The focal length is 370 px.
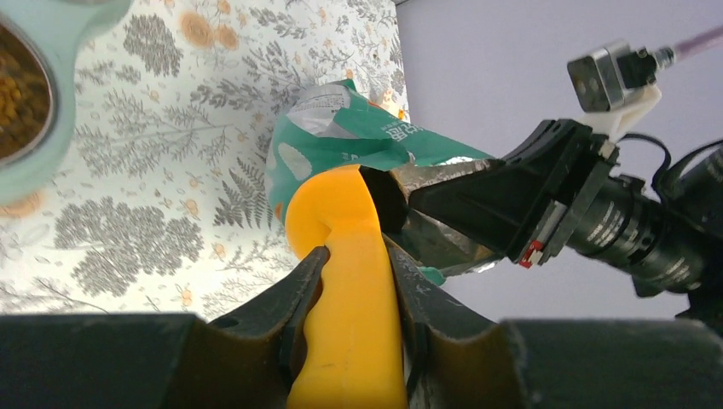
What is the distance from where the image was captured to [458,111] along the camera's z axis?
80.1cm

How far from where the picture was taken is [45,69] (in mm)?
264

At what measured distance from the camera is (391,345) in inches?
3.35

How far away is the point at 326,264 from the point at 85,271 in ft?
0.99

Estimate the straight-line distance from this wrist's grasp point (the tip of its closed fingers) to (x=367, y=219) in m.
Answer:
0.02

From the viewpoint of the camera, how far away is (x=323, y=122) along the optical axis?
0.30 m

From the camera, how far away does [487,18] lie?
29.04 inches

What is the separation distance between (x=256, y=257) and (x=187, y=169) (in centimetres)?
13.6

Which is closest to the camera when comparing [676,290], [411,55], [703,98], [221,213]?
[676,290]

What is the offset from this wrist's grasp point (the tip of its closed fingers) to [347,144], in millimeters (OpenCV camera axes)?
(-9, -66, 120)

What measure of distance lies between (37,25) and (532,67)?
0.73m

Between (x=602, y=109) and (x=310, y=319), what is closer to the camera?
(x=310, y=319)

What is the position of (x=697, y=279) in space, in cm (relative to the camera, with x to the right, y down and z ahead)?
(22.8, 4.9, 24.7)

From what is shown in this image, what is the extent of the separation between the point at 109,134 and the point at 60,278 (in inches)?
5.26

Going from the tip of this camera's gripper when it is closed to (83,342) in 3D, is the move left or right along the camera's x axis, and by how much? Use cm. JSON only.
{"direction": "left", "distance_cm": 2.3}

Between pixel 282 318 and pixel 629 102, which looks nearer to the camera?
pixel 282 318

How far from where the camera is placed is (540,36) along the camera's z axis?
2.264 feet

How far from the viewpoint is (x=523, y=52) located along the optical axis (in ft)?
2.33

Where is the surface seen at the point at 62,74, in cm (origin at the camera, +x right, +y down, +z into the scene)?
(-22.4, -10.0, 27.0)

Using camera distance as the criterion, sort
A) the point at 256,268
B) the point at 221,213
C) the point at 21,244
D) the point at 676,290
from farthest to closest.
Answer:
the point at 256,268, the point at 221,213, the point at 21,244, the point at 676,290

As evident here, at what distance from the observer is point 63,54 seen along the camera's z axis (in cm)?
27.1

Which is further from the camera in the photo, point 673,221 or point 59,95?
point 59,95

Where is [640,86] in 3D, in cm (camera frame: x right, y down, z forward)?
(17.7, -7.8, 23.1)

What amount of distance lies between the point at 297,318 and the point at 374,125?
0.21m

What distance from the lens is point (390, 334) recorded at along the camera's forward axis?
8.8 cm

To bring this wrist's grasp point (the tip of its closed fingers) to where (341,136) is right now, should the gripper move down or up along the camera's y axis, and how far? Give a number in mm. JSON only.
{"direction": "up", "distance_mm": 72}

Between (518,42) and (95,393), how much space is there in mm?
830
